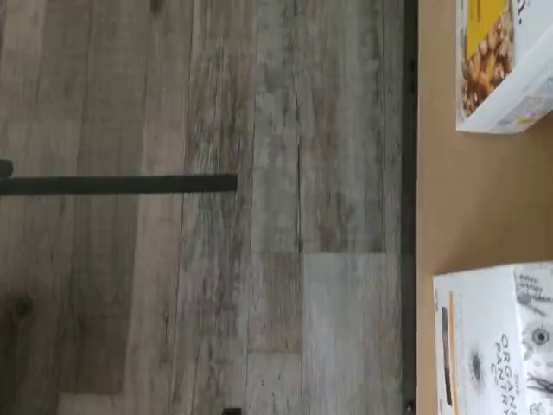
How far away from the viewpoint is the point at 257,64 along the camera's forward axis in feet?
1.81

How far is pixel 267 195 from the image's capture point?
530 mm

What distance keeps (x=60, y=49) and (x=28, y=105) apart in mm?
70

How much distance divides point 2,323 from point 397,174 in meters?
0.42

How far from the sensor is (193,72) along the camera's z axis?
0.56 meters

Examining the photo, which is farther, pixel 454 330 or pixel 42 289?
pixel 42 289

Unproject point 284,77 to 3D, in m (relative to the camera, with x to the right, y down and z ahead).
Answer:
(0.001, -0.147, 0.549)

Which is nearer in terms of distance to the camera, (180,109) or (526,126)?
(526,126)

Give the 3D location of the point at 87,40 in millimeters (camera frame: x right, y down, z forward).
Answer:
(-213, -191, 568)

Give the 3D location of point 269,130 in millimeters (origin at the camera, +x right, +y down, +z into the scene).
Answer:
(-15, -90, 541)

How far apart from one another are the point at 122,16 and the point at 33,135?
159 millimetres

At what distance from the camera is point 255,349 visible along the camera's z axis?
0.51m

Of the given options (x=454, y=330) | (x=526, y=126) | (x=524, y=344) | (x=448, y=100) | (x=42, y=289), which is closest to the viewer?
(x=524, y=344)

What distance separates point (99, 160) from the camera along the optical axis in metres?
0.55

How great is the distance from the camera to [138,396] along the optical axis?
50.6 cm

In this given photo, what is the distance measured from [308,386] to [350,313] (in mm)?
79

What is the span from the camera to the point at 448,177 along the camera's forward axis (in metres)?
0.45

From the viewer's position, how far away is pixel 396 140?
533 mm

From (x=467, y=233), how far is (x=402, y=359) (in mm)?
142

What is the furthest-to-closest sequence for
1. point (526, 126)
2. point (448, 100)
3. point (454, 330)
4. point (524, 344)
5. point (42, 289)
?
point (42, 289) → point (448, 100) → point (526, 126) → point (454, 330) → point (524, 344)

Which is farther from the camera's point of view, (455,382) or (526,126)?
(526,126)

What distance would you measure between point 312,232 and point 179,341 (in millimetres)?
169

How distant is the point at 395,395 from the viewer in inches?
19.50
